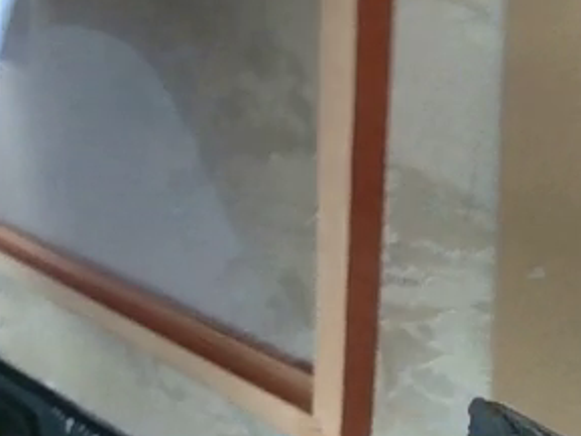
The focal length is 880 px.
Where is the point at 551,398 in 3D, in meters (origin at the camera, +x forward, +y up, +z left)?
(0.273, -0.056, -0.080)

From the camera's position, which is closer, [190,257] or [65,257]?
[190,257]

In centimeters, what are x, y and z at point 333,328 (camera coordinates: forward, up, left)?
(30.9, -3.9, -1.5)

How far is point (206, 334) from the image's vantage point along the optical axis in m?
0.388

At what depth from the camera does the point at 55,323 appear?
495 mm

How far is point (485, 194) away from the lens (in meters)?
0.276

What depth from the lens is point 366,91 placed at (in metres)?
0.281

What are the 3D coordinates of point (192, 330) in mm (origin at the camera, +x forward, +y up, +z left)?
(394, -51, 45)

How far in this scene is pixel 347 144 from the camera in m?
0.284

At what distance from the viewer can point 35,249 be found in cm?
48.4

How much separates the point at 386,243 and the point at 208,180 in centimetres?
9.3

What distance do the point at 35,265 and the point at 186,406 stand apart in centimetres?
12.1

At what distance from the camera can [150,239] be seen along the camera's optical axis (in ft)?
1.334

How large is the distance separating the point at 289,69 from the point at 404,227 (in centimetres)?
7.1

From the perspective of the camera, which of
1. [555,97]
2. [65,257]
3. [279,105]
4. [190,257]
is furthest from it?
[65,257]

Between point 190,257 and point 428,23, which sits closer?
point 428,23

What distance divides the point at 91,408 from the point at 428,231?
10.90 inches

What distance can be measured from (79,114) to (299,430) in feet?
0.622

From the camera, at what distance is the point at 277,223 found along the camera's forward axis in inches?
13.53

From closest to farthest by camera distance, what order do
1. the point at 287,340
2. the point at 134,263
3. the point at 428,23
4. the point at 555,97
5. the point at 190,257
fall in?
the point at 555,97, the point at 428,23, the point at 287,340, the point at 190,257, the point at 134,263

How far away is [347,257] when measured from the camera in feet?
0.973

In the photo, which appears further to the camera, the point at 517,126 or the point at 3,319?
the point at 3,319

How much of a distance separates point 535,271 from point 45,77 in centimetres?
27.3
